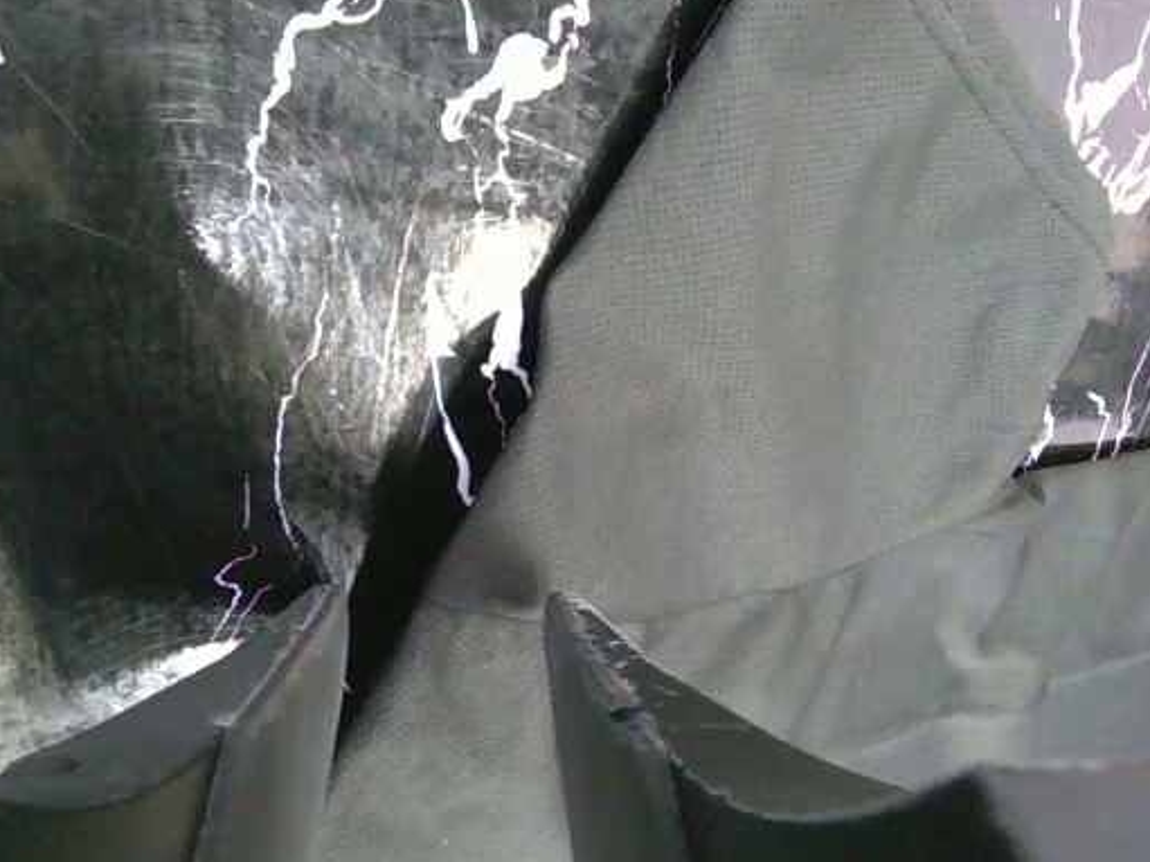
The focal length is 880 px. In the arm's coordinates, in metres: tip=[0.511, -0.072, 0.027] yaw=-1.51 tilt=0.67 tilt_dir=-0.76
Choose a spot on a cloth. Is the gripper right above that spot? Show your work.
Cloth: at (815, 313)
Where the gripper would land: (432, 603)
Offset right in the picture ≈ 0.095 m
Offset up in the picture ≈ 0.039 m
Picture right, in the arm's axes = (cos(yaw), sin(yaw)) = (cos(-1.51), sin(-1.51)) = (0.061, -0.998)
Picture up, in the arm's axes = (-sin(yaw), cos(yaw)) = (0.998, 0.061)
Move = offset right × picture right + offset up × picture up = 0.095 × (0.061, -0.998) + 0.039 × (0.998, 0.061) = (0.045, -0.092) m
Goal = tip + move = (0.511, -0.072) + (0.045, -0.092) = (0.556, -0.164) m
Length of the move = √(0.045² + (-0.092)²) = 0.102 m
Lined up (within 0.02 m)? 0.102 ≥ 0.02, so no
